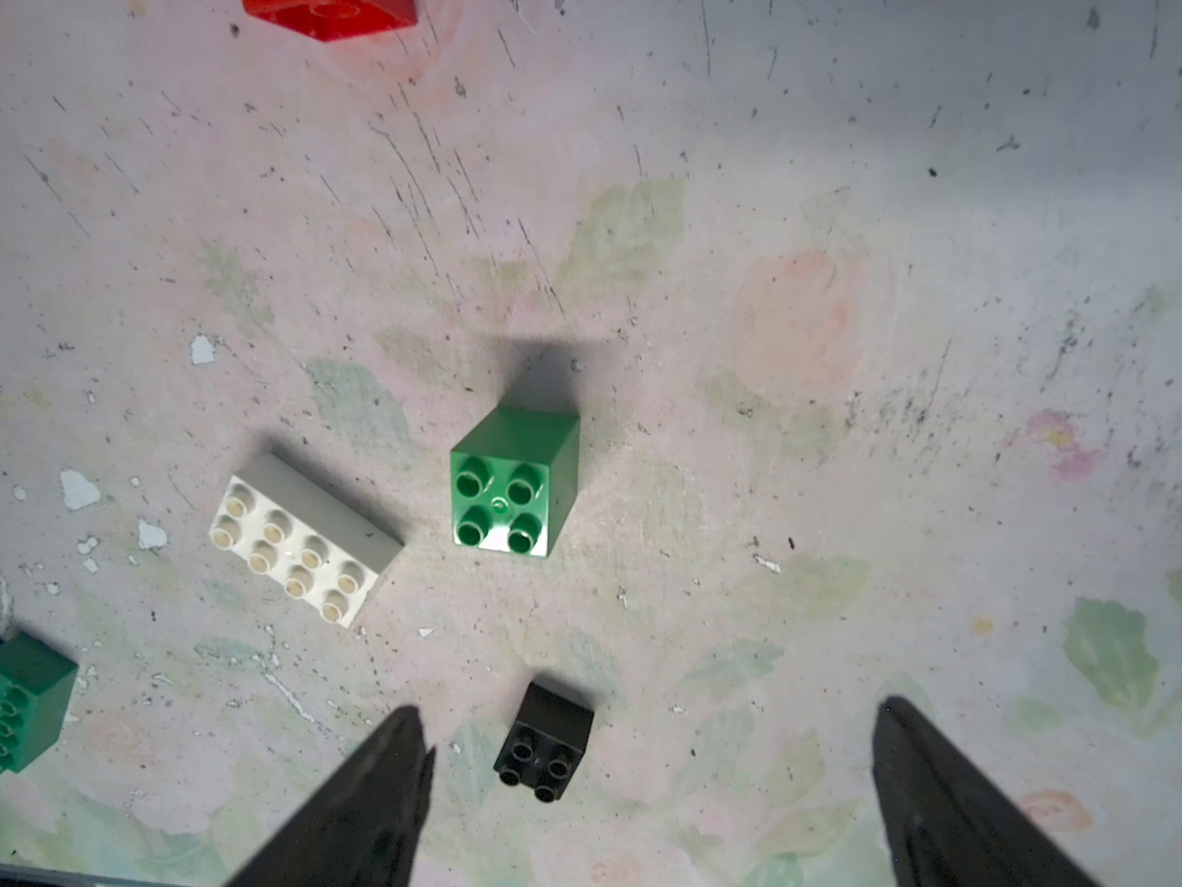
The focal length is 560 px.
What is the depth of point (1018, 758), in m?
0.225
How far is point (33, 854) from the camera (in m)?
0.345
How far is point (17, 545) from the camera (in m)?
0.266
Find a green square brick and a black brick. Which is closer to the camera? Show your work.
Green square brick: pixel (513, 483), depth ≈ 16.9 cm
Black brick: pixel (546, 740), depth ≈ 23.0 cm
Depths: 16.9 < 23.0
Answer: green square brick
